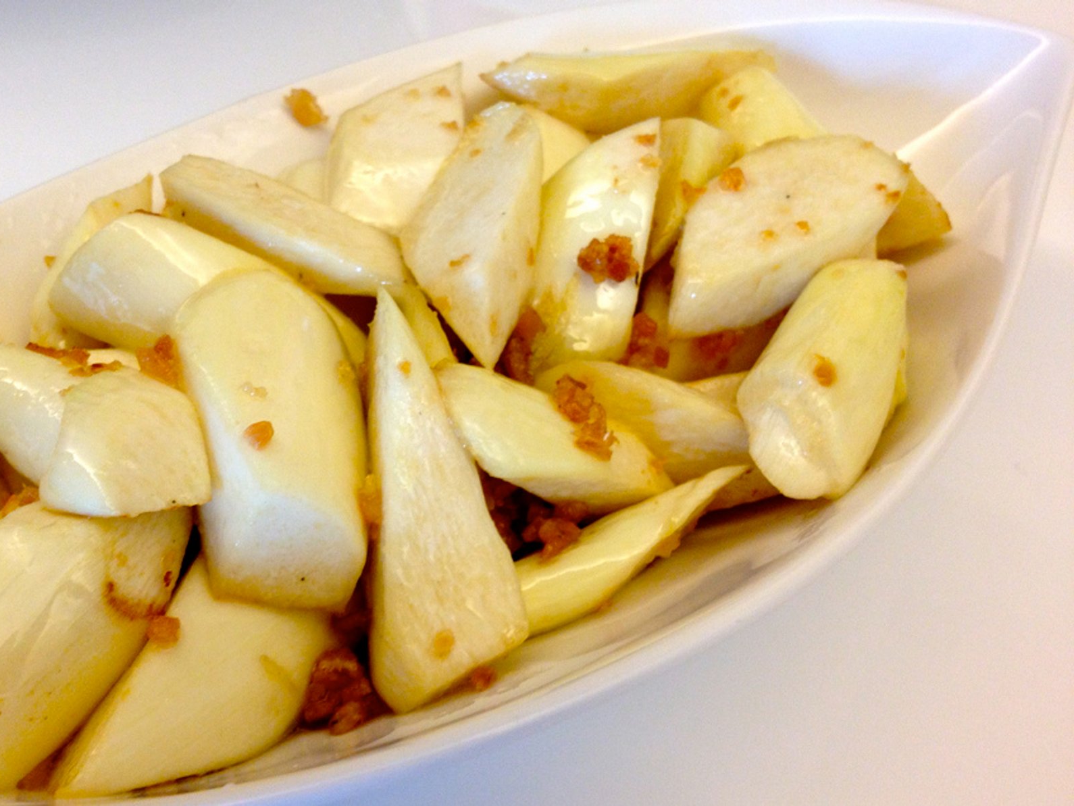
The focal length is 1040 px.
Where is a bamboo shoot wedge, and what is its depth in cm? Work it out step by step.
Pixel: (431, 534)
Edges: (388, 296), (446, 686)
Size in the image = sqrt((446 - 388)^2 + (686 - 296)^2) = 394 px
True size: about 5.8 cm
Depth = focal length * true size / size in the image = 1040 * 5.8 / 394 = 15.3 cm
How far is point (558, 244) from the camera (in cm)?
18.4
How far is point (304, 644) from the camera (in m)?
0.158
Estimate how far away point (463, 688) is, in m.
0.154
